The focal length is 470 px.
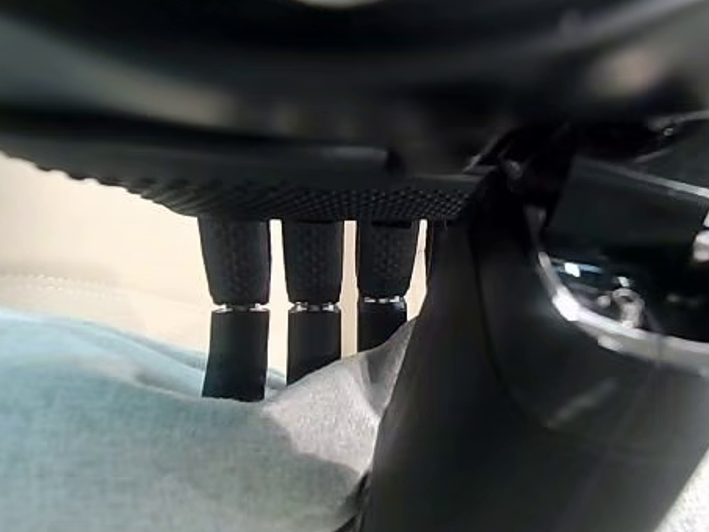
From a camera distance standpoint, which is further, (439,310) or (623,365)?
(439,310)

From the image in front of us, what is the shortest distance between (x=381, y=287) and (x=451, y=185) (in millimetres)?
55

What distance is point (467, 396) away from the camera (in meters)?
0.074

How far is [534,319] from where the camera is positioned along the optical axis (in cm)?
6.4

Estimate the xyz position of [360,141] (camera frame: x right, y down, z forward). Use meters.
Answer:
(0.001, -0.016, 0.063)

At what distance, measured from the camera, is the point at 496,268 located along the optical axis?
0.068m

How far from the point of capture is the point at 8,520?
108 mm

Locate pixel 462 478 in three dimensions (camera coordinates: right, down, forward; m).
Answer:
(0.017, 0.034, 0.076)

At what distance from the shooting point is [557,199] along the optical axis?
2.59 inches

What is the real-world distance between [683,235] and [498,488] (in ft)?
0.153

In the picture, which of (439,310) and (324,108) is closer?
(324,108)

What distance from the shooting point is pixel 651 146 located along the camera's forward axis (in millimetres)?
64

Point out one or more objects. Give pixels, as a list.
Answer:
- grey cloth (66, 501)

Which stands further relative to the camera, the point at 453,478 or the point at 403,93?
the point at 453,478

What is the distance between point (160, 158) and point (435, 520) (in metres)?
0.073

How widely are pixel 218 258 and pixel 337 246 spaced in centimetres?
3.1

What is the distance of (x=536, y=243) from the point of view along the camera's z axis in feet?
0.214

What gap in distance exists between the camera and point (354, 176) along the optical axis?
0.071m
